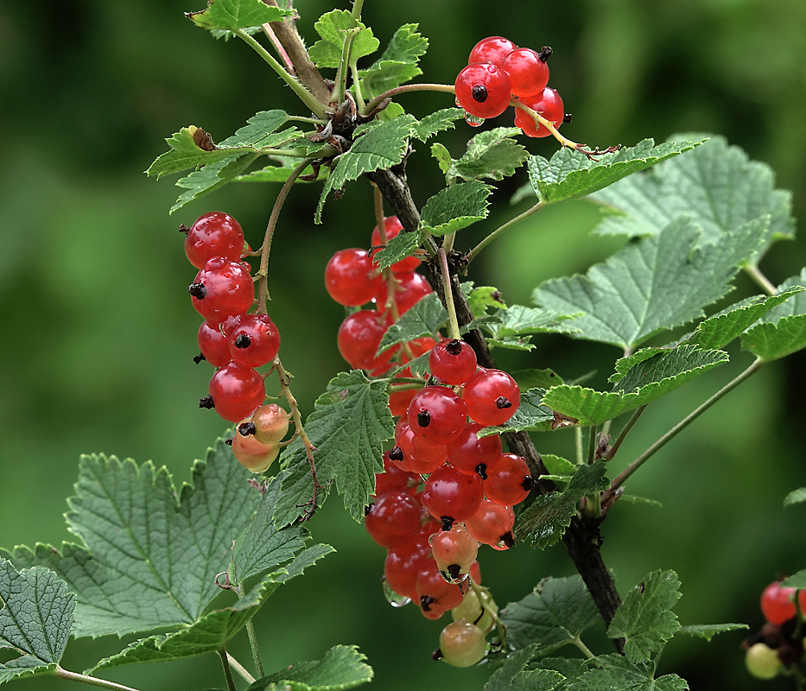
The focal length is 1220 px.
**Question:** Teleop here, how wide is the hanging berry cluster @ x=234, y=339 so I can set the jaws? Answer in cm. A rough figure will do. Don't use digits.
**Answer:** One centimetre

**Question:** Length of the hanging berry cluster @ x=234, y=339? Answer in cm. A rough figure will do. Don't use digits.
**Answer:** Four centimetres

**Question:** So how long's the berry stem @ x=682, y=425? Answer in cm. A rough figure will do. Don't use digits.
**Answer:** Three centimetres

**Question:** Q: distance between the red currant berry @ x=222, y=289 and the translucent berry @ x=213, y=238? Answer in cm. A rough figure will do. Don't use digits.
**Answer:** One centimetre

